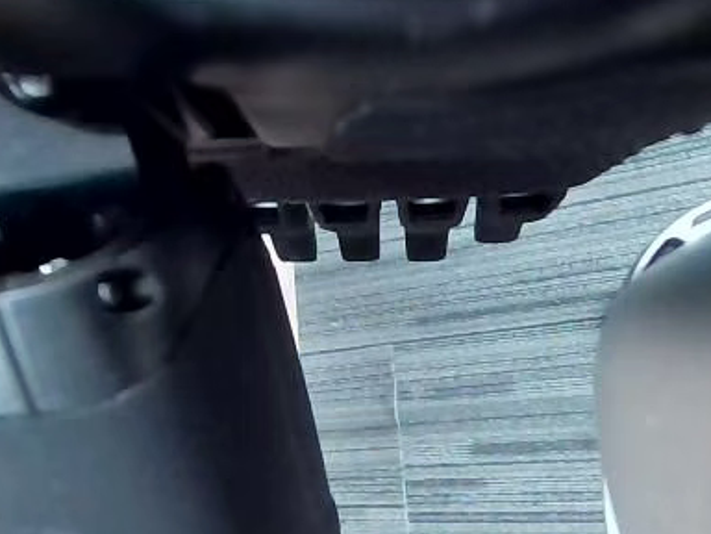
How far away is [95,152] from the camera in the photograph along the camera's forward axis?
0.05 m

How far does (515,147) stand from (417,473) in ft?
1.86

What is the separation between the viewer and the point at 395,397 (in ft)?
1.97

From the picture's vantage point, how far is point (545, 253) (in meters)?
0.57

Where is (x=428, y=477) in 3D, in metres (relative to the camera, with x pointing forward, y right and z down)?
(0.574, 0.079, 0.226)

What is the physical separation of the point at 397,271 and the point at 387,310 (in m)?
0.04

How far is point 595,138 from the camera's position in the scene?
0.06m

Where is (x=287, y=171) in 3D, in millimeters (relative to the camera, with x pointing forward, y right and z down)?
(71, -8, -12)

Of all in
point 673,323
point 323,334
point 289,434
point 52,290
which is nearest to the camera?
point 52,290

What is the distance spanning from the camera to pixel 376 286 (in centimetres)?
62.9

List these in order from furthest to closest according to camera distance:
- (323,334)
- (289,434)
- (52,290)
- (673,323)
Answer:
1. (323,334)
2. (673,323)
3. (289,434)
4. (52,290)

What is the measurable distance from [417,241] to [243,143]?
0.06 meters

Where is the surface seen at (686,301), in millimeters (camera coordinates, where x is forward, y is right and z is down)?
(151, 90, 9)

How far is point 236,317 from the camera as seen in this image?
0.200 feet

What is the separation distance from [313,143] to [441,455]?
0.56 m

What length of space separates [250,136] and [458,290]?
55.2 centimetres

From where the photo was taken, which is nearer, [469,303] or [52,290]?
[52,290]

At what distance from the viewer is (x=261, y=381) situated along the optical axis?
6.4cm

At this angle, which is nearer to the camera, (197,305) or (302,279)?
(197,305)

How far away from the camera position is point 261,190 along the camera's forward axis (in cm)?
7.5

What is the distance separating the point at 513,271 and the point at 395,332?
14.2 cm

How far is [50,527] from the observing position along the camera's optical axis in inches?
2.06

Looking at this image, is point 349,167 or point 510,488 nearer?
point 349,167
